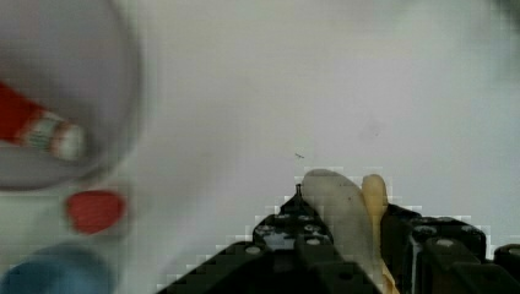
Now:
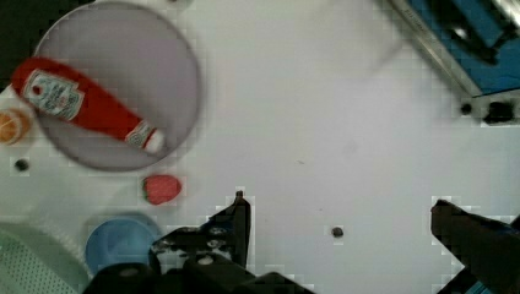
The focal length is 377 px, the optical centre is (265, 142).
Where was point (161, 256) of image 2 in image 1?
on the gripper
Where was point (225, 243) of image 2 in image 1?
on the gripper
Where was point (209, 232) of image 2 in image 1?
on the gripper
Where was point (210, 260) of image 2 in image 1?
on the gripper
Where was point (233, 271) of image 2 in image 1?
on the gripper
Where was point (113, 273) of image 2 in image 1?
on the gripper
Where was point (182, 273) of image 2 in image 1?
on the gripper
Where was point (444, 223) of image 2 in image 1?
on the gripper
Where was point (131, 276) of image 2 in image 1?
on the gripper
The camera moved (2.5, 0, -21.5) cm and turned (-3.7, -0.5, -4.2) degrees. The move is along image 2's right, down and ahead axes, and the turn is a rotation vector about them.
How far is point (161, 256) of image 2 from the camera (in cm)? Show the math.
Same point in image 1: it moves with the camera, so can't triangulate
Depth ≈ 10.2 cm
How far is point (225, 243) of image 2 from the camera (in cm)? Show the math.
Same point in image 1: it moves with the camera, so can't triangulate
Depth ≈ 11.1 cm
